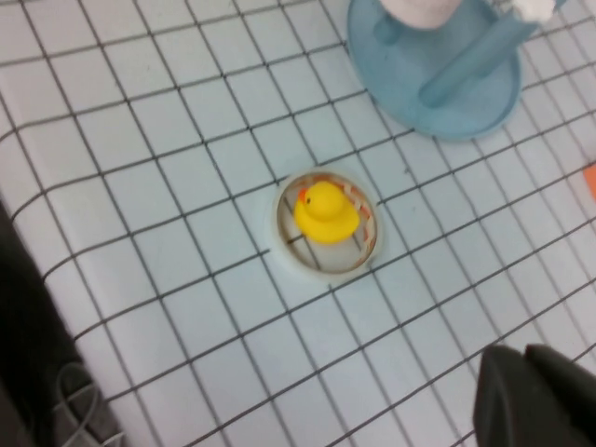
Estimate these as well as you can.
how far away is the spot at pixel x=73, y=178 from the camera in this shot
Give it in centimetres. 39.1 centimetres.
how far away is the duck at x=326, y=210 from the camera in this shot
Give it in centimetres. 40.4 centimetres.
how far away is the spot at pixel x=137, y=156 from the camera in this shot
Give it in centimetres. 41.0 centimetres.
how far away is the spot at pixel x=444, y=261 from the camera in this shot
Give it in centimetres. 47.0 centimetres.
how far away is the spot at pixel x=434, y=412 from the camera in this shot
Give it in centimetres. 43.0 centimetres.
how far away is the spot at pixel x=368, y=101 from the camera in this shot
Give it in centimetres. 49.1 centimetres.
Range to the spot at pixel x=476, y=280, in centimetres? 47.5 centimetres.
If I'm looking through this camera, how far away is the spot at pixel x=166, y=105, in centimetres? 42.8 centimetres.
